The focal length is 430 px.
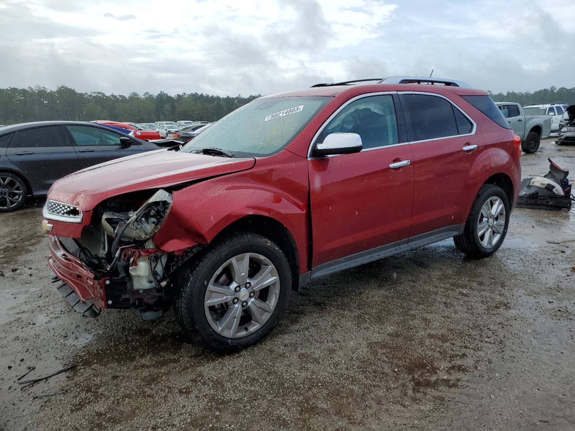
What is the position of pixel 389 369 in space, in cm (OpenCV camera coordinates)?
(64, 96, 267)

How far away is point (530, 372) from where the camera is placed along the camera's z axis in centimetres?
261

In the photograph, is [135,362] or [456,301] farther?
[456,301]

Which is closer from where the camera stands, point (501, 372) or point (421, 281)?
point (501, 372)

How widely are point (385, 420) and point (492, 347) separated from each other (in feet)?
3.72

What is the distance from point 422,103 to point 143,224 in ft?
9.07

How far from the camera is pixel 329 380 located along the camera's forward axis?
101 inches

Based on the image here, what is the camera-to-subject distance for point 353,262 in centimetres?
345

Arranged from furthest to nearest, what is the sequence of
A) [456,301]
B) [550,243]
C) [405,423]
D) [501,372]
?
[550,243], [456,301], [501,372], [405,423]

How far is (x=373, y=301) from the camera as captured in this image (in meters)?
3.65

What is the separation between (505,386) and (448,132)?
2.38 meters

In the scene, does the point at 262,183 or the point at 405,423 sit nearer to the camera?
the point at 405,423

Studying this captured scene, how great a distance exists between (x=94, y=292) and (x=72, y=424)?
2.34ft

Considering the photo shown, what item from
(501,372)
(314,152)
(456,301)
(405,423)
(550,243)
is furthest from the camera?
(550,243)

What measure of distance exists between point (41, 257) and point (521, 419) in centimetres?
484

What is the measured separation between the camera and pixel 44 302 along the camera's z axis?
367 centimetres

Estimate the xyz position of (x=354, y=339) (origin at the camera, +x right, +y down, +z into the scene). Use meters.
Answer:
(0.48, 0.88, 3.03)

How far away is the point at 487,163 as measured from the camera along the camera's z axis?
14.1 feet

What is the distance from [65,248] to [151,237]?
890 mm

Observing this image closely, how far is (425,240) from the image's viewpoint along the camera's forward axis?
156 inches

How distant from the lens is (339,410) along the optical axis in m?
2.29

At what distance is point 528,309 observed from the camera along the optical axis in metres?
3.48

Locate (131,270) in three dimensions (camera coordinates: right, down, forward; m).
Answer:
(-0.91, 0.32, 2.50)
